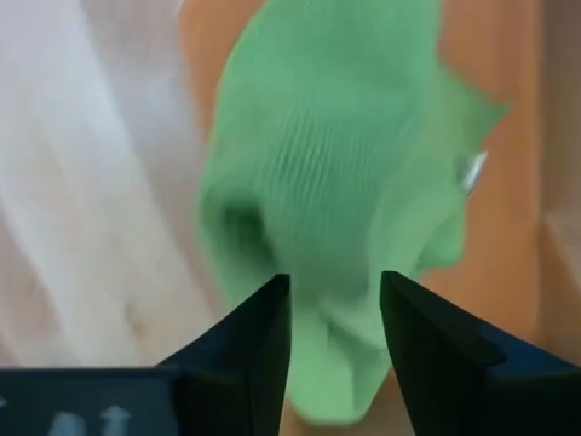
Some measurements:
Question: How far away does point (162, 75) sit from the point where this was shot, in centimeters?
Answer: 21.3 cm

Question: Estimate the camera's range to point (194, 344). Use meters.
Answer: 0.066 m

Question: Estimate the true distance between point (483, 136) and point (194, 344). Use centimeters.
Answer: 21.4 cm

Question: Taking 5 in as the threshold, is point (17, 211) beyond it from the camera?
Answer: Yes

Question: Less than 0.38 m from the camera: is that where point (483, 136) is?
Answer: Yes

